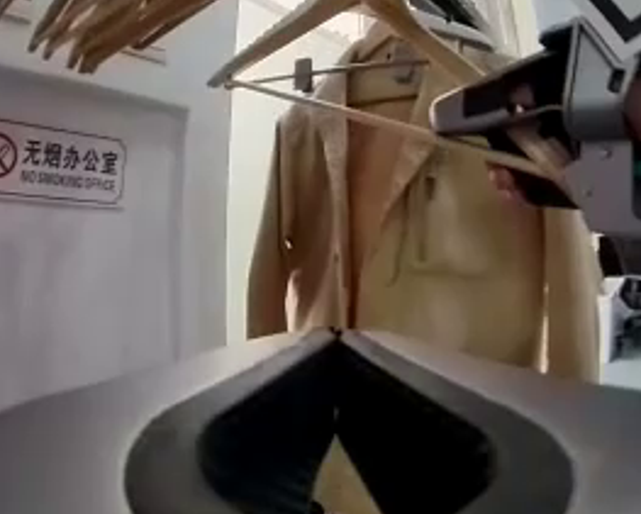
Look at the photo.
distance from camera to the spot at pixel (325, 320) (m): 0.552
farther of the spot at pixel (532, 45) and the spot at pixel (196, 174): spot at pixel (532, 45)
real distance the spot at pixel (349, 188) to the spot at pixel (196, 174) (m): 0.273
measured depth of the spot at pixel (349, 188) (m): 0.562
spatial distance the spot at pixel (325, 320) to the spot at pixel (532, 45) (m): 3.942
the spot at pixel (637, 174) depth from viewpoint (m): 0.149
